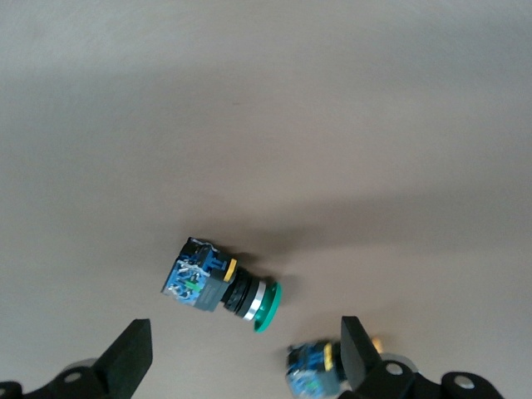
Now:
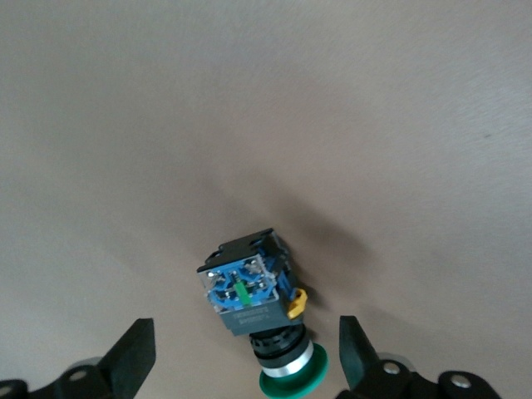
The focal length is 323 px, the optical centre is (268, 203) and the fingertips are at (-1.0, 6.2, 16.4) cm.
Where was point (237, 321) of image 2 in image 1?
[204, 303]
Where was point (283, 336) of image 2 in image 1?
[235, 293]
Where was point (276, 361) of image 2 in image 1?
[243, 308]
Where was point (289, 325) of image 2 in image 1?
[231, 284]
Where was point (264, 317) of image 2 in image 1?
[213, 290]
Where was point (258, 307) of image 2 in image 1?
[205, 288]
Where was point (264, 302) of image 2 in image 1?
[205, 282]
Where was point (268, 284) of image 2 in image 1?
[199, 271]
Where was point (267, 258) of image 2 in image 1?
[191, 257]
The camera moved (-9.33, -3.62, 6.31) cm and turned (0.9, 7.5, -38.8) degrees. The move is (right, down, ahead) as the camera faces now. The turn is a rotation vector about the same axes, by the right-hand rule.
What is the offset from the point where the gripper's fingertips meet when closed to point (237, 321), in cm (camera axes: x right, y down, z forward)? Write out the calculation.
In image 1: (204, 303)
Lens distortion: small
Without the rotation = (204, 303) rotated by (-0.9, -7.5, 38.8) degrees = (108, 233)
Disparity in x = 108 − 237 = -129 px
Pixels from centre = 108 − 268 = -160 px
Depth = (focal length × move right − pixels from centre × move ahead) / disparity = (323 × (-9.33) − (-160) × 6.31) / (-129) = (-3013.59 − (-1009.6)) / (-129) = -2003.99 / (-129) = 15.5 cm
Right of the camera = (x − centre x) × depth / focal length = (237 − 268) × 15.5 / 323 = -1.5 cm
Down from the camera = (y − centre y) × depth / focal length = (321 − 203) × 15.5 / 323 = 5.7 cm
Offset = (right, down, depth) − fingertips = (-1.5, 5.7, 15.5) − (-1.0, 6.2, 16.4) = (-0.5, -0.5, -0.9) cm
If I closed now, would that point be between the fingertips? yes
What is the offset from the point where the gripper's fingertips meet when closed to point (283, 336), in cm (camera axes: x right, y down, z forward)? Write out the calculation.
In image 1: (235, 293)
Lens distortion: small
Without the rotation = (235, 293) rotated by (-0.9, -7.5, 38.8) degrees = (141, 245)
Disparity in x = 141 − 283 = -142 px
Pixels from centre = 141 − 268 = -127 px
Depth = (focal length × move right − pixels from centre × move ahead) / disparity = (323 × (-9.33) − (-127) × 6.31) / (-142) = (-3013.59 − (-801.37)) / (-142) = -2212.22 / (-142) = 15.6 cm
Right of the camera = (x − centre x) × depth / focal length = (283 − 268) × 15.6 / 323 = 0.7 cm
Down from the camera = (y − centre y) × depth / focal length = (336 − 203) × 15.6 / 323 = 6.4 cm
Offset = (right, down, depth) − fingertips = (0.7, 6.4, 15.6) − (-1.0, 6.2, 16.4) = (1.7, 0.2, -0.8) cm
If I closed now, would that point be between the fingertips? yes
